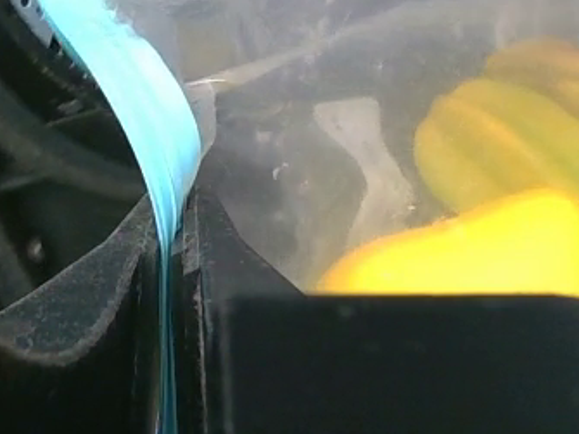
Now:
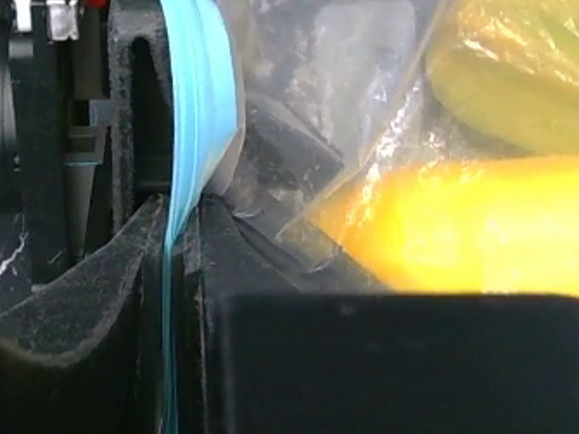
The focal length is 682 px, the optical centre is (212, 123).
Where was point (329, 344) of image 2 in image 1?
on the gripper
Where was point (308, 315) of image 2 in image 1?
on the gripper
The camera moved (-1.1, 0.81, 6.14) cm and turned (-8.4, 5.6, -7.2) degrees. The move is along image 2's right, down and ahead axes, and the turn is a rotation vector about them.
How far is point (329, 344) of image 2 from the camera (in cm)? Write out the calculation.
In image 1: it moves with the camera, so can't triangulate
Estimated depth ≈ 3.6 cm
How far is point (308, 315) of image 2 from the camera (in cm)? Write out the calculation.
In image 1: it moves with the camera, so can't triangulate
Estimated depth ≈ 3.8 cm
